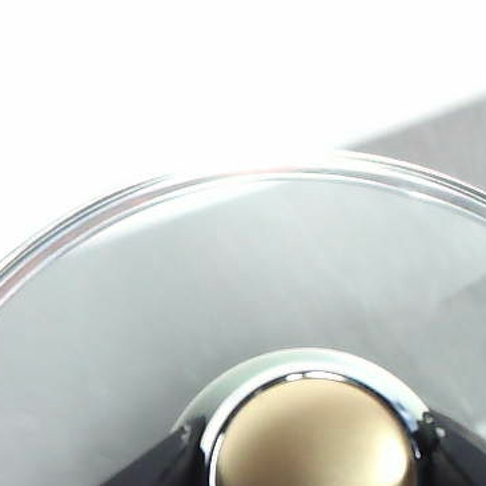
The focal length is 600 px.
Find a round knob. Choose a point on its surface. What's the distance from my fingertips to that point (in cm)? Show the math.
Where the fingertips would meet: at (311, 434), depth ~ 13.3 cm
Round knob: at (316, 464), depth ~ 10.5 cm
Ahead = object depth - fingertip depth = 10.5 - 13.3 = -2.8 cm
Right of the fingertips ~ 0.1 cm
Down from the fingertips ~ -0.1 cm
Straight-line distance = sqrt(ahead**2 + right**2 + down**2) = sqrt((-2.8)**2 + 0.1**2 + (-0.1)**2) = 2.8 cm
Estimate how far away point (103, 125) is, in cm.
58.5
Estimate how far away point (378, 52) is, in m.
0.670
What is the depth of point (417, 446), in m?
0.115
